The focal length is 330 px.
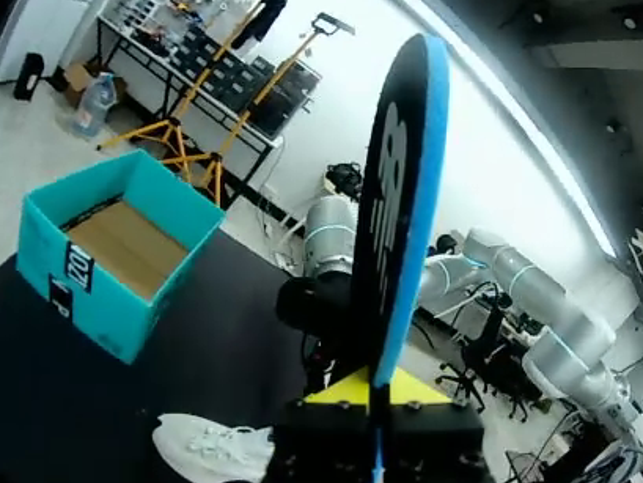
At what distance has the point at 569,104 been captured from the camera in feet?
8.920

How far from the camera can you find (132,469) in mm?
323

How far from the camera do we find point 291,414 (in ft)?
0.251

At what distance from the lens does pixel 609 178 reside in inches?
118.92

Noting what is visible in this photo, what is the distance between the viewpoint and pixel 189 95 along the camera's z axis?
246.0cm

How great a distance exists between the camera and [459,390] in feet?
9.611

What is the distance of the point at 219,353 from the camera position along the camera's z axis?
2.087 feet

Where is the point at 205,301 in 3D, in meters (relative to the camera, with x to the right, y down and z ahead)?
(-0.275, 0.135, 0.733)

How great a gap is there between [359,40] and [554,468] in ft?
11.909

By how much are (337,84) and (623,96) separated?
3.126 meters

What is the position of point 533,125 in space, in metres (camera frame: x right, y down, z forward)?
(2.101, -1.223, 2.716)

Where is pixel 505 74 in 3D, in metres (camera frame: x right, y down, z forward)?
(1.692, -1.643, 2.538)

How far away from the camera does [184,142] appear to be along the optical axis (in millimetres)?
2870

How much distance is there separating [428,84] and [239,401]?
62.5 centimetres

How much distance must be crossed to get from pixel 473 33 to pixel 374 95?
3.861ft

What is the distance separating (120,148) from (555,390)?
3.189 m

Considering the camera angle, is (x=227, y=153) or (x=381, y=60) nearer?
(x=381, y=60)

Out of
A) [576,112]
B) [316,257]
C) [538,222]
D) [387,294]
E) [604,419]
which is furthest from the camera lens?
[538,222]

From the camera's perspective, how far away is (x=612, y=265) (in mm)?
3839

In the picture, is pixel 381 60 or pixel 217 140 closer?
pixel 381 60

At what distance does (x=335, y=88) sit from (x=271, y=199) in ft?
4.314

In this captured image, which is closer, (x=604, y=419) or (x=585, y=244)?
(x=604, y=419)

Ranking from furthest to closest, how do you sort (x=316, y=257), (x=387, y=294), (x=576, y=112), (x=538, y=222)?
(x=538, y=222) > (x=576, y=112) > (x=316, y=257) > (x=387, y=294)
